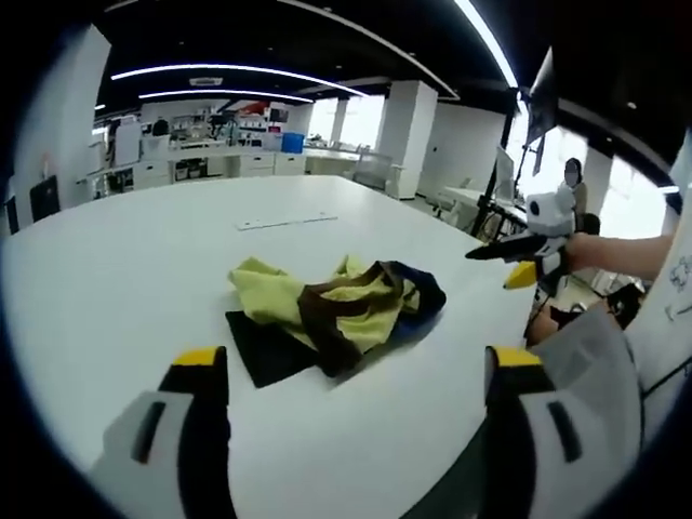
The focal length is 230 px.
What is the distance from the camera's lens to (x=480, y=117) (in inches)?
146.42

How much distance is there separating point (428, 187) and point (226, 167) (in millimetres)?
4313

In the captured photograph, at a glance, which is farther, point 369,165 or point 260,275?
point 369,165

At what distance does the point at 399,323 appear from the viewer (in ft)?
0.956

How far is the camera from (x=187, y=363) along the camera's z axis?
7.0cm

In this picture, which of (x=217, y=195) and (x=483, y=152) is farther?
(x=483, y=152)

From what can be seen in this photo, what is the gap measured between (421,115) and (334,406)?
482.1cm

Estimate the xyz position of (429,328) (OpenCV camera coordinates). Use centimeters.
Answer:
(11.7, 11.6, 32.9)

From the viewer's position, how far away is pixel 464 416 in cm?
19.0

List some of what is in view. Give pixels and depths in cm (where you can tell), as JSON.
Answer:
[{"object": "thin pale strip", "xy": [287, 222], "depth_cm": 57.3}, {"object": "template", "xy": [265, 348], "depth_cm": 23.3}, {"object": "garment", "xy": [341, 308], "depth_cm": 27.5}, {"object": "large white table", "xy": [130, 270]}]

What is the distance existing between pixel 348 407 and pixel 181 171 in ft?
16.773

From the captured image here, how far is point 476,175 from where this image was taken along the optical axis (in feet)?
13.677

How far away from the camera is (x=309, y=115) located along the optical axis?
6.268 metres

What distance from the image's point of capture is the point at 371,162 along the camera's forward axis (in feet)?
9.882

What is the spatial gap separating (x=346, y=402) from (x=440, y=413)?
10.8cm

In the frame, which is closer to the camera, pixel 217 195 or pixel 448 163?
pixel 217 195

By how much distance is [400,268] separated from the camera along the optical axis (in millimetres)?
326

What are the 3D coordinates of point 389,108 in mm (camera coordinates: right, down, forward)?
(726, -3011, 4002)
